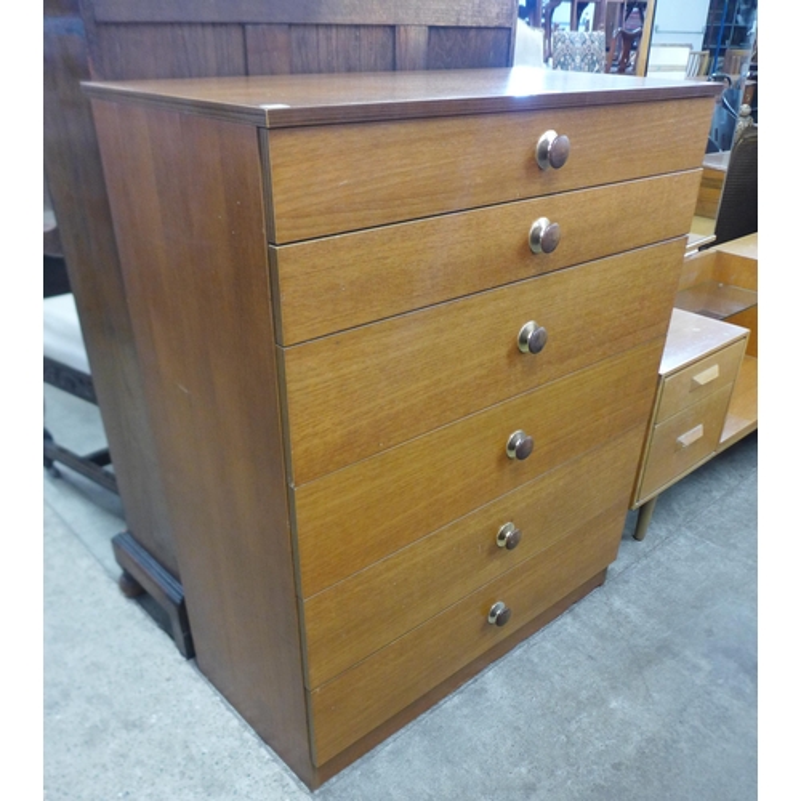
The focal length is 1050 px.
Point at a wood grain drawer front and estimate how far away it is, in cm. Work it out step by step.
Pixel: (465, 162)
Endpoints: (273, 188), (708, 127)
Size in the image = sqrt((708 - 273)^2 + (188 - 127)^2) = 439 px
Physical size: about 56.4 cm
Distance = focal length * physical size / size in the image = 1050 * 56.4 / 439 = 134.9 cm
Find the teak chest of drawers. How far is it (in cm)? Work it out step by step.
Pixel: (394, 362)
Endpoints: (308, 780), (457, 74)
Size in the image = sqrt((457 - 308)^2 + (780 - 74)^2) = 722 px
Physical size: about 103.1 cm
Distance = focal length * physical size / size in the image = 1050 * 103.1 / 722 = 149.9 cm
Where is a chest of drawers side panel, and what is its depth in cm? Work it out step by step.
Pixel: (215, 394)
Endpoints: (167, 111), (301, 774)
Size in the image = sqrt((301 - 167)^2 + (774 - 111)^2) = 676 px
Physical size: about 95.1 cm
Distance = focal length * physical size / size in the image = 1050 * 95.1 / 676 = 147.7 cm
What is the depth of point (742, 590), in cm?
219.0
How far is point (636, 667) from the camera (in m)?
1.982
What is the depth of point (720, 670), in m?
1.977
